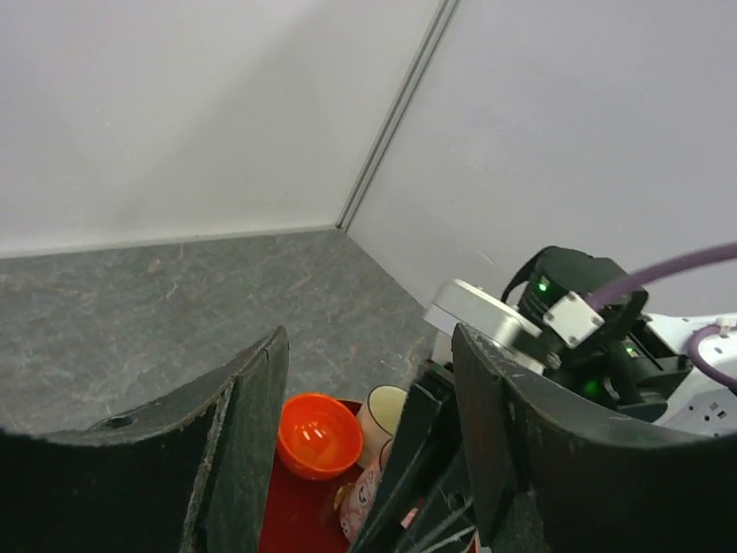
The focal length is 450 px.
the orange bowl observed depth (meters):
0.573
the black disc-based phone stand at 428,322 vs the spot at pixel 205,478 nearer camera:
Not found.
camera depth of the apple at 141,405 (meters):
Not found.
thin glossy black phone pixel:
Not in the image.
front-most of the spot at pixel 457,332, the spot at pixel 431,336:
spot at pixel 457,332
